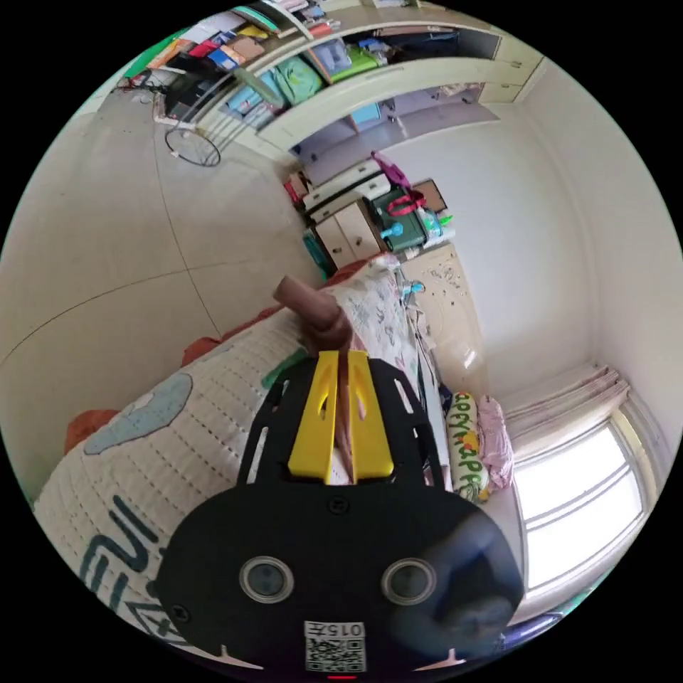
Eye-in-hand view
the depth at the spot at pixel 228,185?
A: 1.54 meters
B: 0.88 meters
C: 0.28 meters
D: 0.50 meters
B

Camera distance of the spot at pixel 509,360?
A: 6.49 meters
B: 2.11 meters
C: 3.70 meters
B

Tell me how far into the scene the spot at pixel 508,363 sits, measured from the camera.
A: 1.40 meters
B: 3.23 meters
C: 4.90 meters
D: 2.13 meters
D

